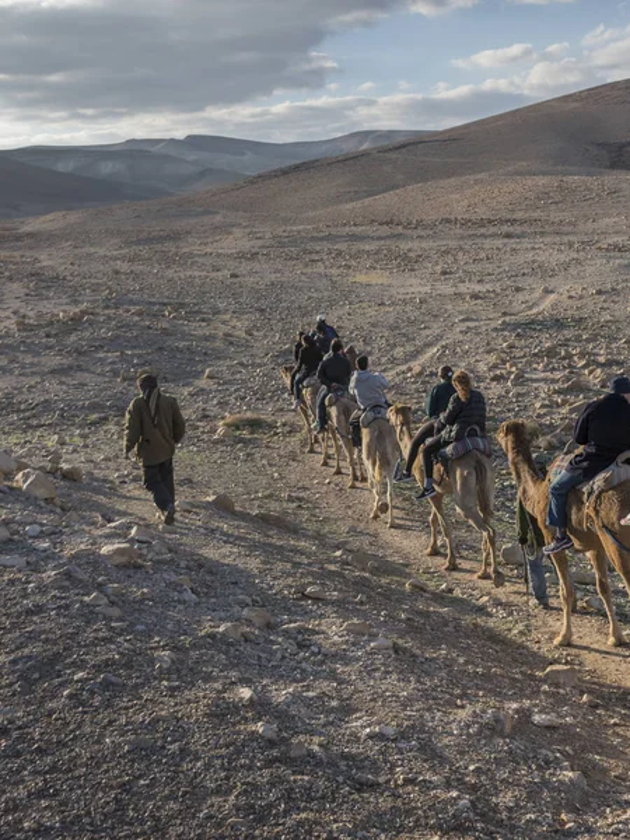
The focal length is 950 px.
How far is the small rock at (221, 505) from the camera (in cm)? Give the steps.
Endpoints: (207, 498), (235, 510)
Actual span ≈ 39.1 cm
Span in the image = √((235 − 207)² + (510 − 498)²) = 30 px
Distance = focal length × actual span / span in the image = 950 × 39.1 / 30 = 1238.2 cm
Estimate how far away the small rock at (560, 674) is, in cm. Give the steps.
Endpoints: (541, 676), (578, 676)
Actual span ≈ 30.5 cm
Span in the image = 578 − 541 = 37 px
Distance = focal length × actual span / span in the image = 950 × 30.5 / 37 = 783.1 cm
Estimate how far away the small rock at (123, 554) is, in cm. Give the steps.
Endpoints: (99, 554), (140, 554)
Actual span ≈ 35.7 cm
Span in the image = 140 − 99 = 41 px
Distance = focal length × actual span / span in the image = 950 × 35.7 / 41 = 827.2 cm
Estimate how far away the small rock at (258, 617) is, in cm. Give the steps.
Endpoints: (244, 608), (271, 626)
Actual span ≈ 26.4 cm
Span in the image = √((271 − 244)² + (626 − 608)²) = 32 px
Distance = focal length × actual span / span in the image = 950 × 26.4 / 32 = 783.8 cm
